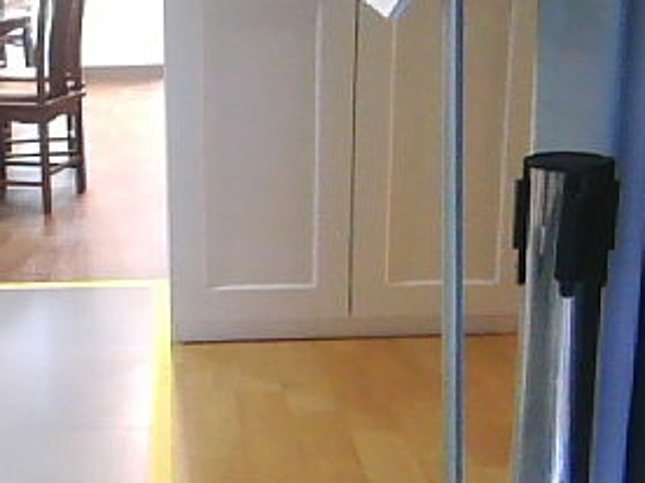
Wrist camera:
Please tell me the depth of the surface at (555, 164) as seen from the camera. Reply in plain English.
Its depth is about 95 centimetres.
I'd like the distance from the camera to the surface at (54, 374). Reply in plain English.
Somewhere near 294 centimetres.
Report the depth value at the surface at (304, 229). Reply in plain English.
Depth: 311 centimetres.
